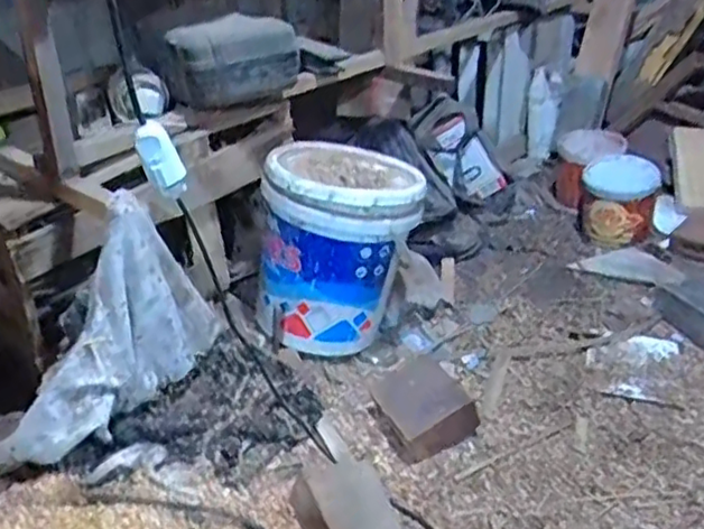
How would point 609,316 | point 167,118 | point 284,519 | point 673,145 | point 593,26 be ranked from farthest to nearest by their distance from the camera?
point 593,26 → point 673,145 → point 609,316 → point 167,118 → point 284,519

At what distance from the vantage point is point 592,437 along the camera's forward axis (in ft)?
4.18

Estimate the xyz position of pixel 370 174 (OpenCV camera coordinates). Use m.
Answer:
(0.037, -0.179, 1.445)

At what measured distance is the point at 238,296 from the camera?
1572mm

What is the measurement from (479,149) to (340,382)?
0.90 metres

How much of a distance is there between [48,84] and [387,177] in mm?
647

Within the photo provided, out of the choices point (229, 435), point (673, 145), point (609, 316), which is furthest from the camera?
point (673, 145)

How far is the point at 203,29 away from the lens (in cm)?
126.8

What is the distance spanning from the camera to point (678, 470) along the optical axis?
1191 mm

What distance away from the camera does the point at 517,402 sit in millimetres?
1352

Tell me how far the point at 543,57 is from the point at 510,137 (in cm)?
30.3

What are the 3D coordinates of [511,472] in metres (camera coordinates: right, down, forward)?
(0.259, 0.338, 1.182)

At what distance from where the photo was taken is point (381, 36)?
176.7 centimetres

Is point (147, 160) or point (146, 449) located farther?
point (146, 449)

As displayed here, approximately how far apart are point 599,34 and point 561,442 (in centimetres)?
165.2

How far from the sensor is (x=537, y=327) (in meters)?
1.58

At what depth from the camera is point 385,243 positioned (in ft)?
4.37

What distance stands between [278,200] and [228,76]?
23.4cm

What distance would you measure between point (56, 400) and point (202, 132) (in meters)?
0.53

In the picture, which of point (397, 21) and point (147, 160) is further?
point (397, 21)

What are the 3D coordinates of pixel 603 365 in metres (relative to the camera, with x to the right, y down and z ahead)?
(0.491, 0.198, 1.420)

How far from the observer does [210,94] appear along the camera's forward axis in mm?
1289

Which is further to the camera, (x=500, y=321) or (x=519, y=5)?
(x=519, y=5)
